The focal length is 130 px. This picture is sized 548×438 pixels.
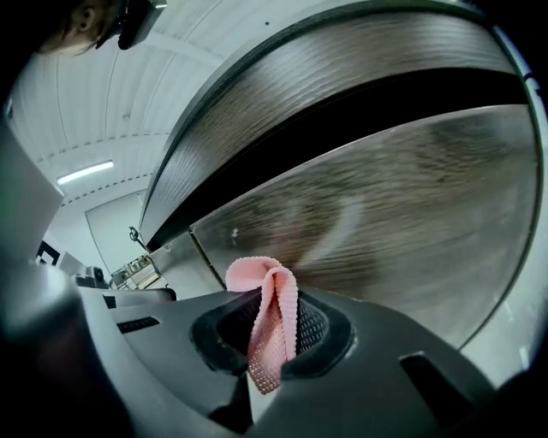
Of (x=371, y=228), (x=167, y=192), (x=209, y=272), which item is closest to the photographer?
(x=371, y=228)

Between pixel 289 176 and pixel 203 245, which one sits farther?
pixel 203 245

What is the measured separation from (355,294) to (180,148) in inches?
7.64

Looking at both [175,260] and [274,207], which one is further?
[175,260]

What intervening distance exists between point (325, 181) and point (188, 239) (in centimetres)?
17.1

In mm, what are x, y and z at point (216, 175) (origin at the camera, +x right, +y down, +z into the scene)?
(-46, -33, 92)

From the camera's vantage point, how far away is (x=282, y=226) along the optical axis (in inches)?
3.37

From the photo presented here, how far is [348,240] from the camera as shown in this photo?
0.070 meters

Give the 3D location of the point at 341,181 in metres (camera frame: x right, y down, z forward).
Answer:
(0.034, -0.019, 0.062)

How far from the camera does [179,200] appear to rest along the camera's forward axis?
122mm

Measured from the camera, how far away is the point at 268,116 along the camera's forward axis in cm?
6.0

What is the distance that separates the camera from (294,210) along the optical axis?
7.8 cm

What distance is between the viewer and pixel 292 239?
3.39 inches

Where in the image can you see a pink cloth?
(269, 316)

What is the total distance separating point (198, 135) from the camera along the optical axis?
0.083 m

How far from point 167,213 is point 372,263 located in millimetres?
226

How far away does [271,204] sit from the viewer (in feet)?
0.274

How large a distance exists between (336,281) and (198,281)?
0.215 m
